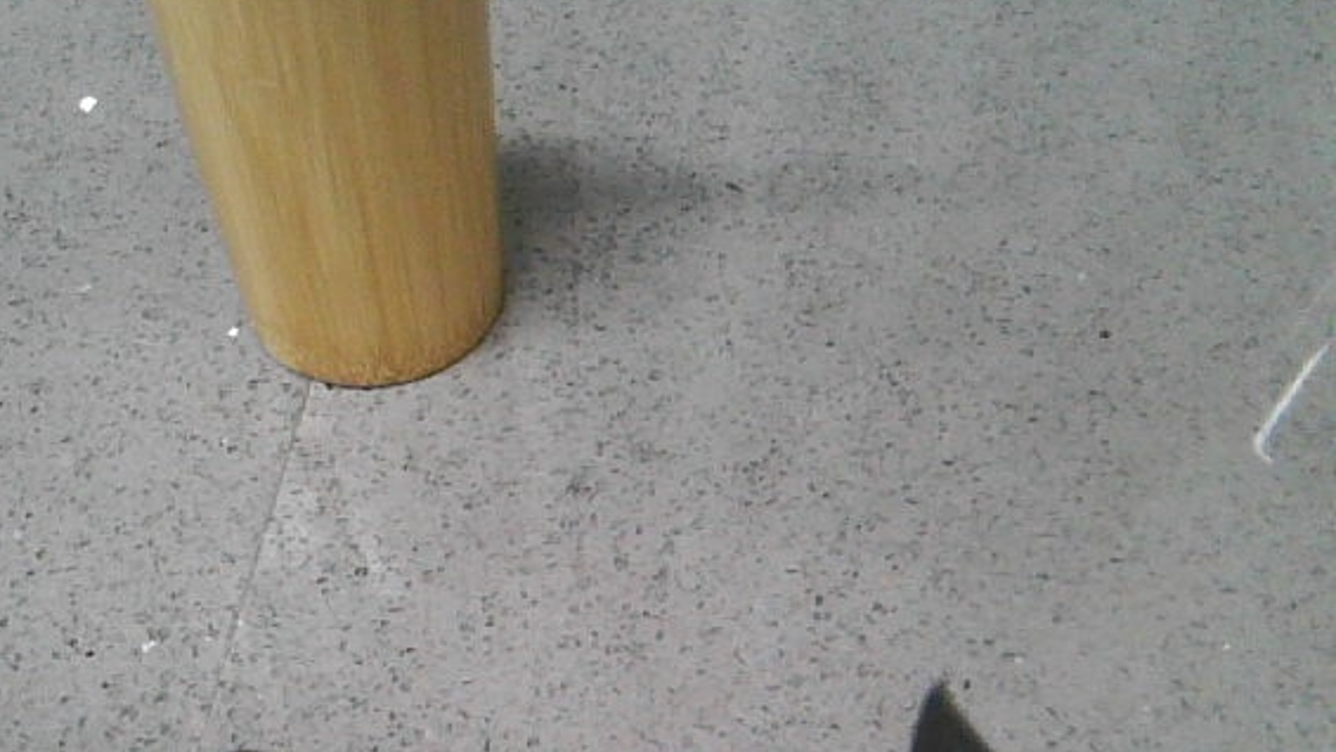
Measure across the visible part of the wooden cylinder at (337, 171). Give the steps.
Physical size ≈ 7.6 cm
Edges: (202, 180), (497, 162)
Apparent size = sqrt((497 - 202)^2 + (180 - 162)^2) = 296 px
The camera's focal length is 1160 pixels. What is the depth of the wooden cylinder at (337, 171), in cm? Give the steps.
Depth = focal length * physical size / apparent size = 1160 * 7.6 / 296 = 29.8 cm
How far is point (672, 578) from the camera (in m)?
0.31
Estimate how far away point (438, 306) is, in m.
0.33
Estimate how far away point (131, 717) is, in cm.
28.9
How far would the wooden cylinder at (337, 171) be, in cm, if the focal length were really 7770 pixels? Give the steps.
Depth = focal length * physical size / apparent size = 7770 * 7.6 / 296 = 199.5 cm
